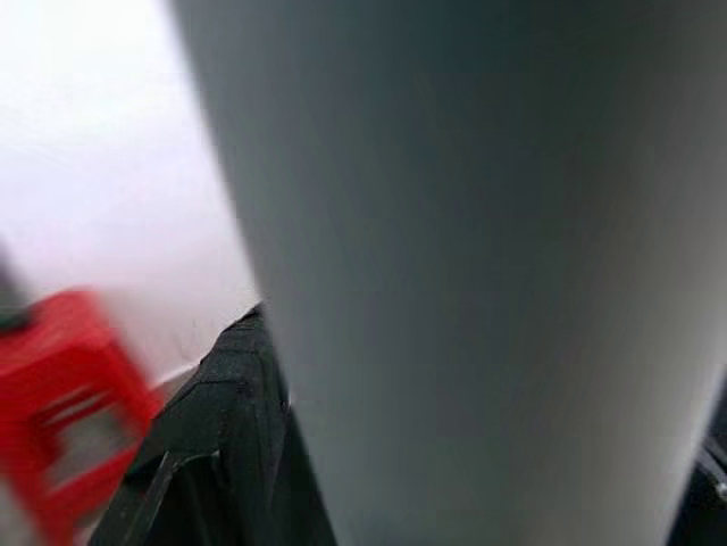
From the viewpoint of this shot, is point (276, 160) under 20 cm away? Yes
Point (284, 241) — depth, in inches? 2.8 in
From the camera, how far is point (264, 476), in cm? 6.8 cm
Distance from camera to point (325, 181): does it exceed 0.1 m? No
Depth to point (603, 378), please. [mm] 67 mm
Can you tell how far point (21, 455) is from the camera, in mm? 849 mm
